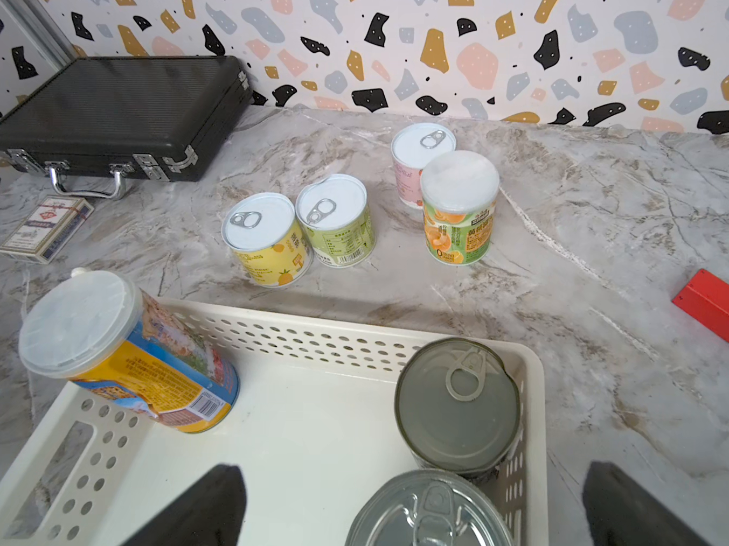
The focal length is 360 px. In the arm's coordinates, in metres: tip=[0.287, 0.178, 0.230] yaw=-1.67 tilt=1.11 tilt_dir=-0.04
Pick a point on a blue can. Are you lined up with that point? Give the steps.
Blue can: at (428, 541)
Where the gripper would land if lowered vertically: (441, 522)
Error right in the image ~ -0.006 m
Error up in the image ~ -0.008 m
Image right, in the arm's axes = (cos(yaw), sin(yaw)) = (cos(-1.67), sin(-1.67)) = (-0.099, -0.995)
Image up, in the arm's axes = (-sin(yaw), cos(yaw)) = (0.995, -0.099)
Move = error right * image right + error up * image up = -0.006 * (-0.099, -0.995) + (-0.008) * (0.995, -0.099) = (-0.007, 0.007) m
Goal = tip + move = (0.287, 0.178) + (-0.007, 0.007) = (0.280, 0.185) m
Distance to move = sqrt((-0.007)**2 + 0.007**2) = 0.010 m
Lined up (within 0.02 m)? 0.010 < 0.02, so yes
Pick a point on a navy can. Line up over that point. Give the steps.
Navy can: at (459, 401)
Where the gripper would land if lowered vertically: (441, 522)
Error right in the image ~ 0.013 m
Error up in the image ~ 0.056 m
Image right, in the arm's axes = (cos(yaw), sin(yaw)) = (cos(-1.67), sin(-1.67)) = (-0.099, -0.995)
Image up, in the arm's axes = (-sin(yaw), cos(yaw)) = (0.995, -0.099)
Move = error right * image right + error up * image up = 0.013 * (-0.099, -0.995) + 0.056 * (0.995, -0.099) = (0.054, -0.018) m
Goal = tip + move = (0.287, 0.178) + (0.054, -0.018) = (0.341, 0.160) m
Distance to move = sqrt(0.054**2 + (-0.018)**2) = 0.057 m
Already lined up (within 0.02 m)? 0.057 >= 0.02, so no
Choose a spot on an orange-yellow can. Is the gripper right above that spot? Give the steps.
Orange-yellow can: at (131, 357)
Where the gripper would land if lowered vertically: (441, 522)
Error right in the image ~ -0.193 m
Error up in the image ~ 0.081 m
Image right, in the arm's axes = (cos(yaw), sin(yaw)) = (cos(-1.67), sin(-1.67)) = (-0.099, -0.995)
Image up, in the arm's axes = (-sin(yaw), cos(yaw)) = (0.995, -0.099)
Move = error right * image right + error up * image up = -0.193 * (-0.099, -0.995) + 0.081 * (0.995, -0.099) = (0.100, 0.184) m
Goal = tip + move = (0.287, 0.178) + (0.100, 0.184) = (0.387, 0.362) m
Distance to move = sqrt(0.100**2 + 0.184**2) = 0.209 m
Lined up (within 0.02 m)? 0.209 >= 0.02, so no
